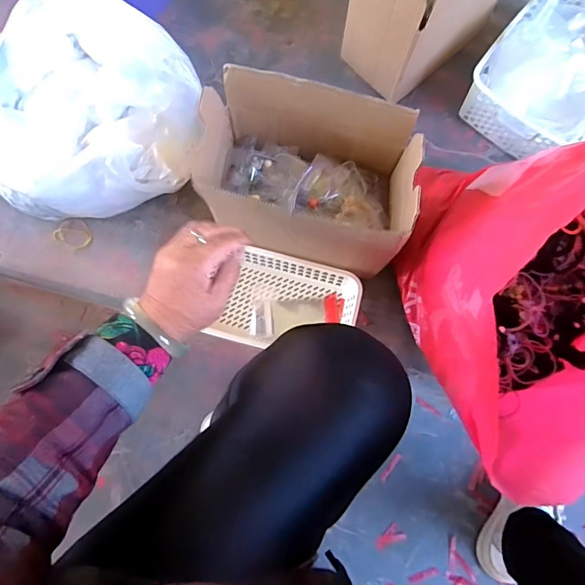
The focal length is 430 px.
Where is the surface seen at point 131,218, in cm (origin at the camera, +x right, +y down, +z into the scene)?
(-25.0, -11.8, 64.9)

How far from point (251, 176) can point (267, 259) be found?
0.124 meters

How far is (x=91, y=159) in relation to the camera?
0.515 metres

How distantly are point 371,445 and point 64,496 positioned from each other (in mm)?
239

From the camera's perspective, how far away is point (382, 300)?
2.031 feet

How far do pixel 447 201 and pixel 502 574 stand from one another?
567 millimetres

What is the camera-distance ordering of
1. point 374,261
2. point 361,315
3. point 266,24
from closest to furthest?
point 374,261 → point 361,315 → point 266,24

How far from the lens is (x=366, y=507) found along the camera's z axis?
29.45 inches

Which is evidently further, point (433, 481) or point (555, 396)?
point (433, 481)

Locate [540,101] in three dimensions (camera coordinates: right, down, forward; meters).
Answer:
(0.390, -0.302, 0.651)

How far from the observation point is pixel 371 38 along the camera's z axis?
23.94 inches

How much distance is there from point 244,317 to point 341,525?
39.8 centimetres

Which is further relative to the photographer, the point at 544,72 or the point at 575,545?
the point at 544,72

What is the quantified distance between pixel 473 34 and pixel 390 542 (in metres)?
0.867

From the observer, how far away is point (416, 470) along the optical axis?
751 mm

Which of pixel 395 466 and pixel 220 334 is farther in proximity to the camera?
pixel 395 466

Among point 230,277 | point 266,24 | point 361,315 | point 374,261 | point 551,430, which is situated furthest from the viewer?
point 266,24

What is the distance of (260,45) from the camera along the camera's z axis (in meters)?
0.706

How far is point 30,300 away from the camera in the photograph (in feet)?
2.656

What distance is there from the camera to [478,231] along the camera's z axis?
440mm

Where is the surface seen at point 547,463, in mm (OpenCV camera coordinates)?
(237, 157, 414)

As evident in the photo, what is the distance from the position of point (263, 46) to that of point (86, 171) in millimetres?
391

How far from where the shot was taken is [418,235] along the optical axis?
583mm
